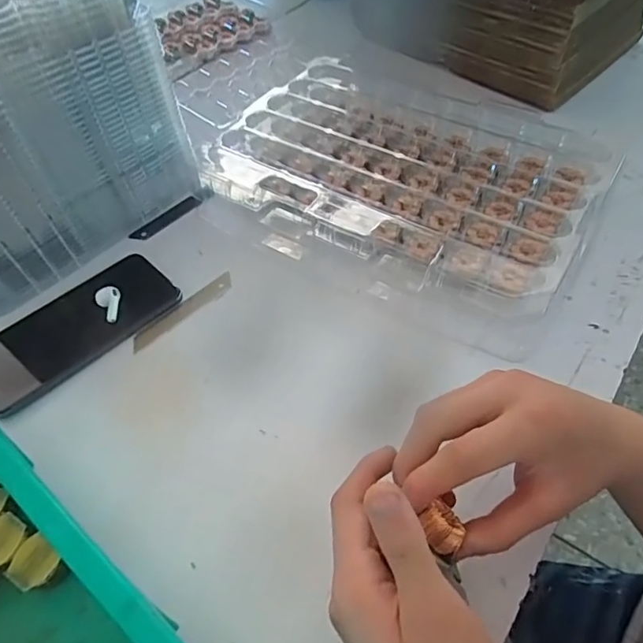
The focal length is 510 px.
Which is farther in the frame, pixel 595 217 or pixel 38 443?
pixel 595 217

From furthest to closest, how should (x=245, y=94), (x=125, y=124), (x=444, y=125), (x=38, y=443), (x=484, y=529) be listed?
(x=245, y=94), (x=444, y=125), (x=125, y=124), (x=38, y=443), (x=484, y=529)

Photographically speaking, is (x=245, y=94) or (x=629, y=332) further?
(x=245, y=94)

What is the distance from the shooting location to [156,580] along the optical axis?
1.025 ft

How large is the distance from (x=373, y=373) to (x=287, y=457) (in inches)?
3.65

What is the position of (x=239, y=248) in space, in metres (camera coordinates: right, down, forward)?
(-0.075, -0.067, 0.481)

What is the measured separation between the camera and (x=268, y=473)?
0.353 metres

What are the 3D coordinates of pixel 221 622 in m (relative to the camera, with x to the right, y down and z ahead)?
(-0.056, 0.171, 0.296)

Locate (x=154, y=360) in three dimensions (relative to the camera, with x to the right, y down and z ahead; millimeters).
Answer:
(-128, 31, 408)

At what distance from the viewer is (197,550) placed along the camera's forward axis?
32.3cm

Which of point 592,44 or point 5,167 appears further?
point 592,44

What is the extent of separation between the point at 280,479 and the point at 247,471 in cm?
2.4

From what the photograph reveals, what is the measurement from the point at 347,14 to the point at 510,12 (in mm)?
263

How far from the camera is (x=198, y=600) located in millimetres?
304

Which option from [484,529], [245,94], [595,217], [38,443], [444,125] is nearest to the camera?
[484,529]

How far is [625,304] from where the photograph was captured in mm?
401

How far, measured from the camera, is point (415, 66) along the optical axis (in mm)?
662

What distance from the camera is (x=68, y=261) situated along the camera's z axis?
18.55 inches

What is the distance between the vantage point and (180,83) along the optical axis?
642 mm

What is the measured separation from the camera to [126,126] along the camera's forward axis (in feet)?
1.485

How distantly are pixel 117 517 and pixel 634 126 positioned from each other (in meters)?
0.605

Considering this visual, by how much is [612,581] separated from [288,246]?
16.26 inches

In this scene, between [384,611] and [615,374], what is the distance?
257 millimetres
